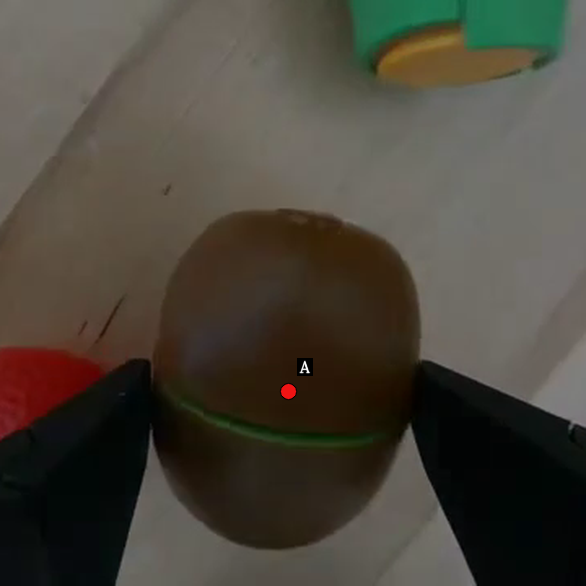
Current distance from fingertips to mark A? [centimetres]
2.2 centimeters
